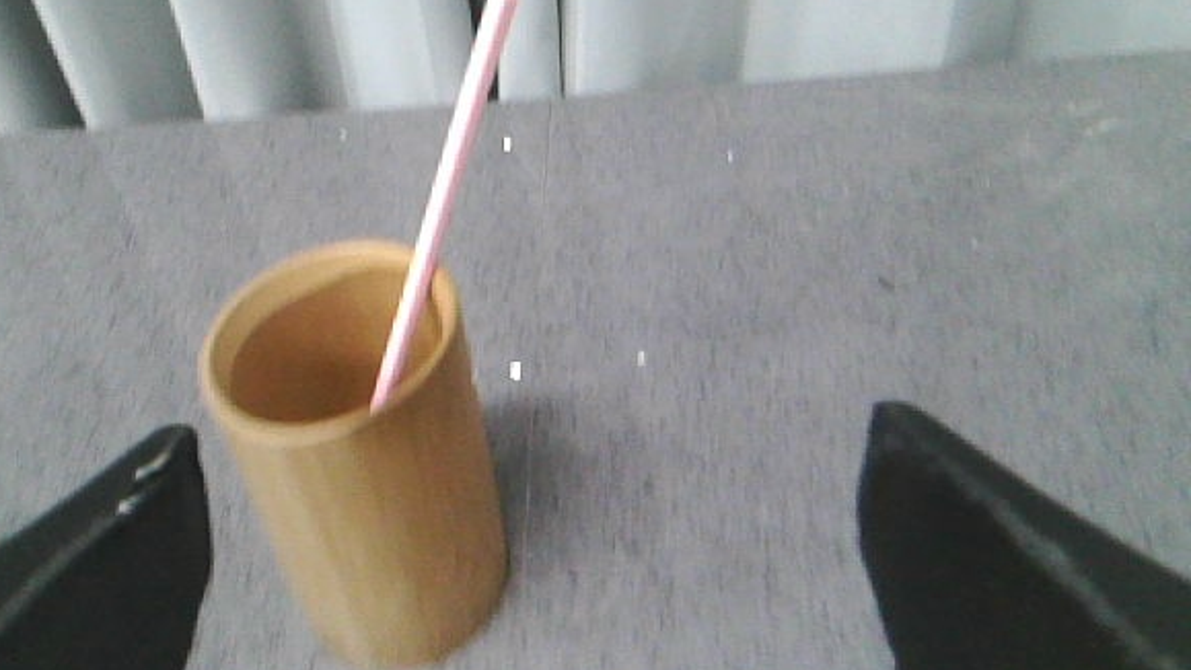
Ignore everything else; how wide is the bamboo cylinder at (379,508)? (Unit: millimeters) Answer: That'd be about 75 mm.
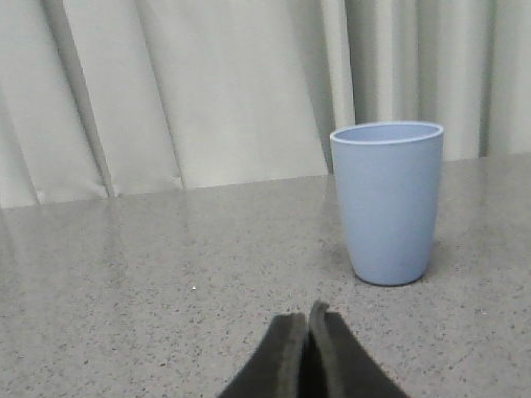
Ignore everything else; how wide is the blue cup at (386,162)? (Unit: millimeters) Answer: That'd be about 67 mm.
